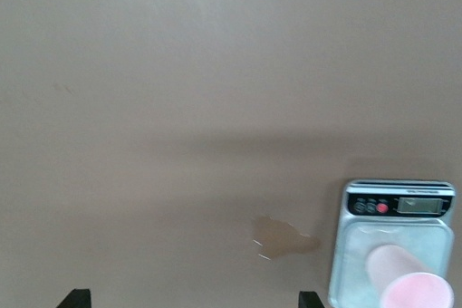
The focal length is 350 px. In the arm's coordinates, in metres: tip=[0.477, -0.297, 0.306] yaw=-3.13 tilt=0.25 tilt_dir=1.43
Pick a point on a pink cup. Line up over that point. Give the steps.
Pink cup: pixel (410, 288)
Where the gripper would land: (218, 135)
Error right in the picture ≈ 0.216 m
Error up in the picture ≈ -0.150 m
Picture right, in the arm's axes = (cos(yaw), sin(yaw)) = (cos(-3.13), sin(-3.13)) = (-1.000, -0.012)
Picture up, in the arm's axes = (-sin(yaw), cos(yaw)) = (0.012, -1.000)
Move = error right * picture right + error up * picture up = 0.216 * (-1.000, -0.012) + (-0.150) * (0.012, -1.000) = (-0.218, 0.147) m
Goal = tip + move = (0.477, -0.297) + (-0.218, 0.147) = (0.259, -0.150) m
Length of the move = sqrt((-0.218)^2 + 0.147^2) = 0.263 m
Lined up before moving (within 0.02 m)? 0.263 >= 0.02, so no
